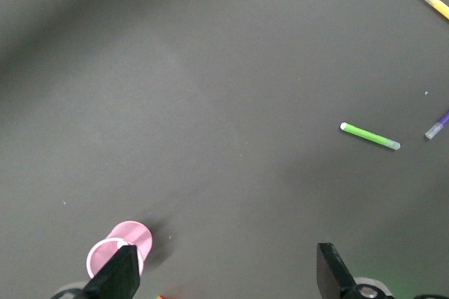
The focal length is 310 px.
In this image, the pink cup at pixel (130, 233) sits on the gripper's left.
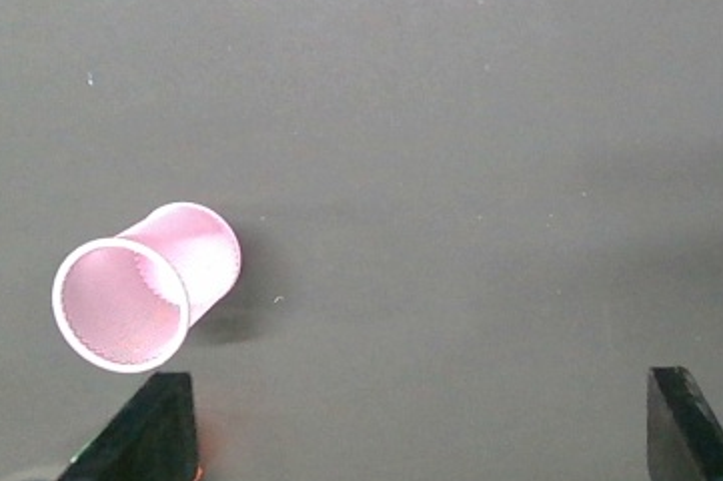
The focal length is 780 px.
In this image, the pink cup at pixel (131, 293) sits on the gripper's left.
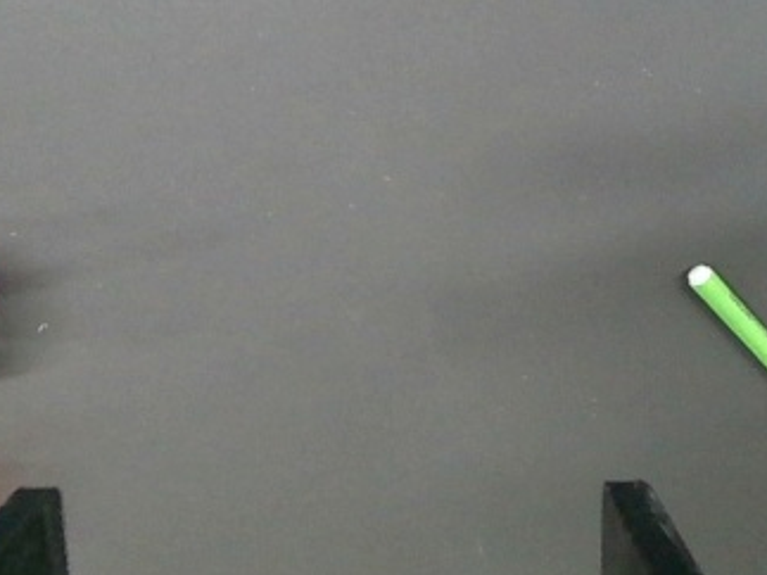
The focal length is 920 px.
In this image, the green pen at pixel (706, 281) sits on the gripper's right.
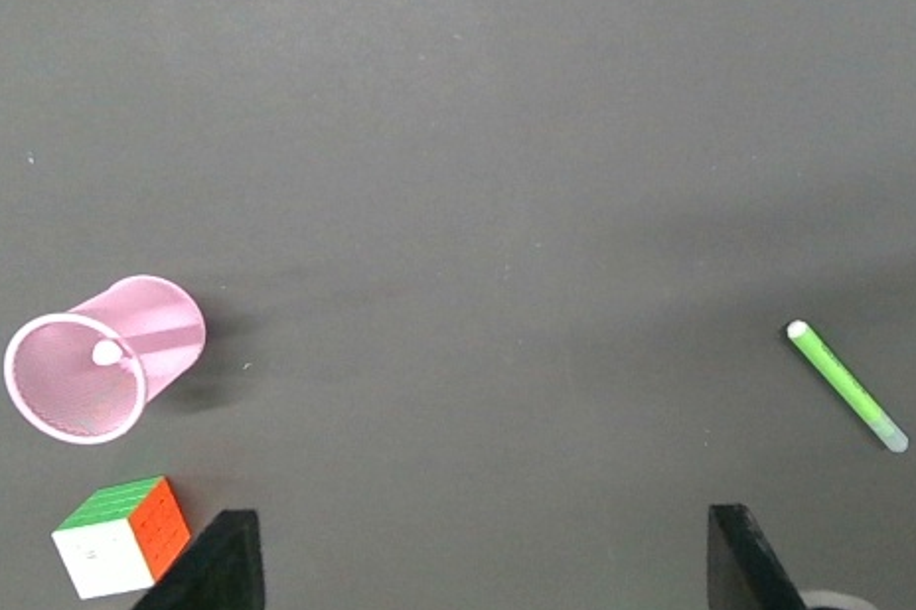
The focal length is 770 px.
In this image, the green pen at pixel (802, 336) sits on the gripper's right.
